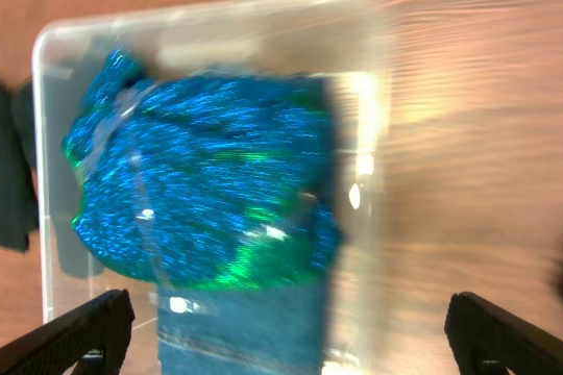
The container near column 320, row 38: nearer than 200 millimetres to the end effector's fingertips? No
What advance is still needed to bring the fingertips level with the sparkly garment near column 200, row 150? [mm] 133 millimetres ahead.
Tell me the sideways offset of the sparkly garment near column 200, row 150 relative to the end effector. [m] Approximately 0.057 metres to the left.
